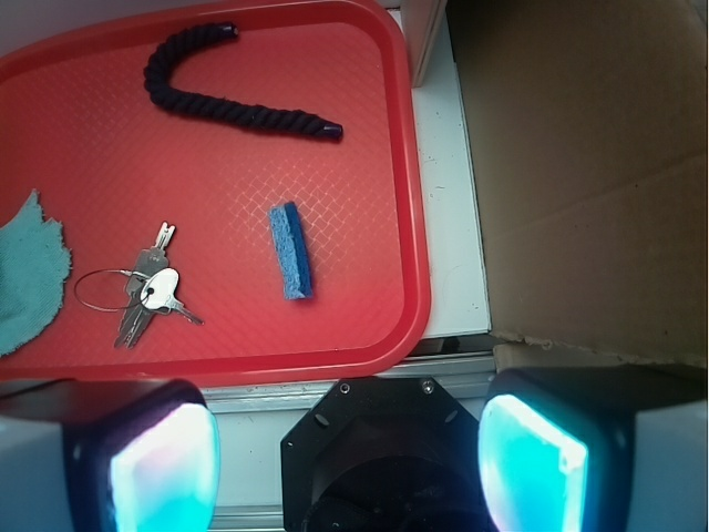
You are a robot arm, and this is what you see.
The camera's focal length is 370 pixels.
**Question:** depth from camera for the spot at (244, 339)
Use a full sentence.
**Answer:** In this image, the depth of the spot at (244, 339) is roughly 286 mm.

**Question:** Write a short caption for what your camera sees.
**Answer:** Household items on a red tray

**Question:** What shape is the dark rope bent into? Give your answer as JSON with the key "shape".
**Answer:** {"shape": "hook"}

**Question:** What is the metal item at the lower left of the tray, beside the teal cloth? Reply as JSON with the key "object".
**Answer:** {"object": "bunch of keys on a ring"}

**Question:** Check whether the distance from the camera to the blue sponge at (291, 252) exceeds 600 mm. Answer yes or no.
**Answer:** No

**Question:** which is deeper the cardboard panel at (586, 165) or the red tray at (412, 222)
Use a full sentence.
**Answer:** Measured from the camera, the farther of the cardboard panel at (586, 165) and the red tray at (412, 222) is the red tray.

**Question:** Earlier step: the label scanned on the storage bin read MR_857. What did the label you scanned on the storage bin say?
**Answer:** MR_857

